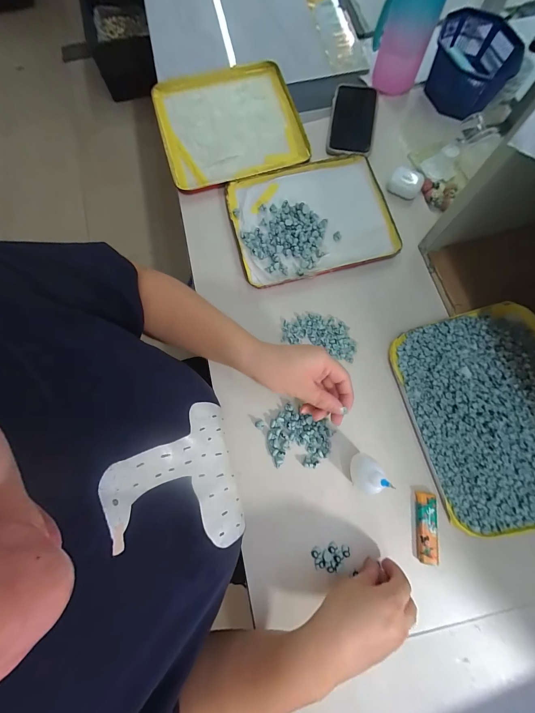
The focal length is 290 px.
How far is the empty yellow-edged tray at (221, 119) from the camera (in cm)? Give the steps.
Edges: (162, 140), (295, 107)
Physical size ≈ 25.0 cm
Size in pixels = √((295 − 162)² + (140 − 107)²) = 137 px
Distance from the camera = focal length × physical size / size in pixels = 290 × 25.0 / 137 = 52.9 cm
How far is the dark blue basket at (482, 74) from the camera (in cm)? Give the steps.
Edges: (492, 12), (456, 119)
Physical size ≈ 20.5 cm
Size in pixels = √((492 − 456)² + (119 − 12)²) = 113 px
Distance from the camera = focal length × physical size / size in pixels = 290 × 20.5 / 113 = 52.6 cm
